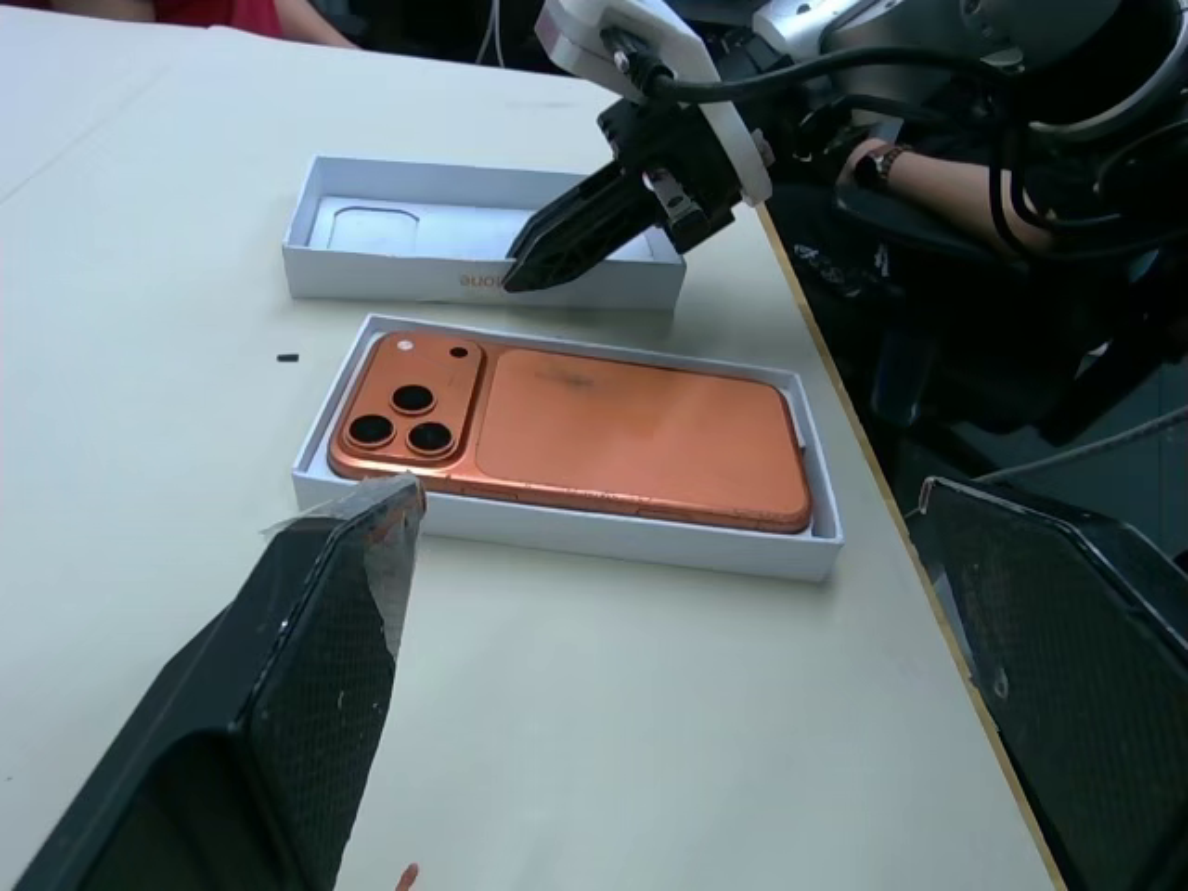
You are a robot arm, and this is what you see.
Suppose a fan blew on the white box near [806, 555] from the side that faces away from the centre of the picture. Which way would it get pushed, left or right?
left

Relative to the white box near [806, 555], is steering to the right a move toward or away from it?
toward

